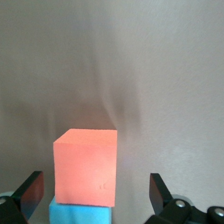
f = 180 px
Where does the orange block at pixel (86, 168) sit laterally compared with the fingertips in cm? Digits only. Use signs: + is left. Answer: 1.0
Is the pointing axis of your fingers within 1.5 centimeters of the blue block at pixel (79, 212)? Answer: No
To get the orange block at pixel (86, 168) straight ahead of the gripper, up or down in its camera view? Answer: up
